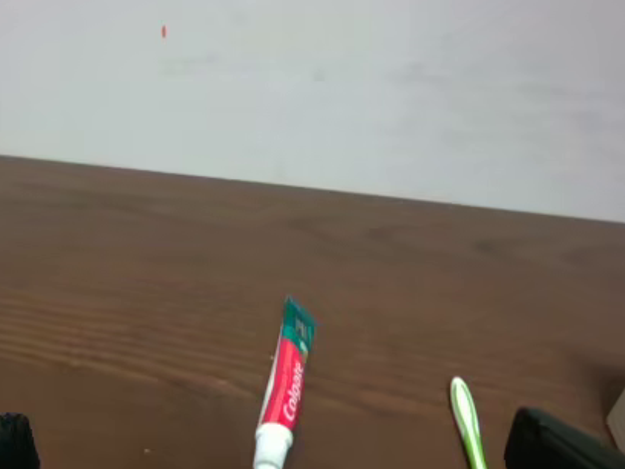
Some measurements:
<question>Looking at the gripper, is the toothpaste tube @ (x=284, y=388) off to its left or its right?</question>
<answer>right</answer>
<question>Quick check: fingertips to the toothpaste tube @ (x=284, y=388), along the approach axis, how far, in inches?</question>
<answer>6.6</answer>
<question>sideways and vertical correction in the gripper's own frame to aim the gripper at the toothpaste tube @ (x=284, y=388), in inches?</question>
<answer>right: 0.6, down: 5.2</answer>
